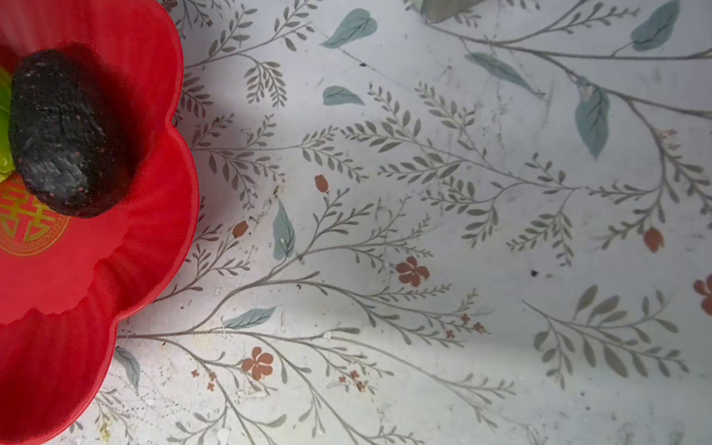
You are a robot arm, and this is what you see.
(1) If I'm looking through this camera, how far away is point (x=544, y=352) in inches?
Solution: 8.1
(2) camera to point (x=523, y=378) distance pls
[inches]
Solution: 8.0
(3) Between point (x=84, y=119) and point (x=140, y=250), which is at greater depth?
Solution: point (x=140, y=250)
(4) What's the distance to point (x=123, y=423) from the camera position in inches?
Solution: 7.1
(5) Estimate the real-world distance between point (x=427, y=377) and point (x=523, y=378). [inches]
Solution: 1.7
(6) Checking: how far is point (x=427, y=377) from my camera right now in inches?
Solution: 7.9
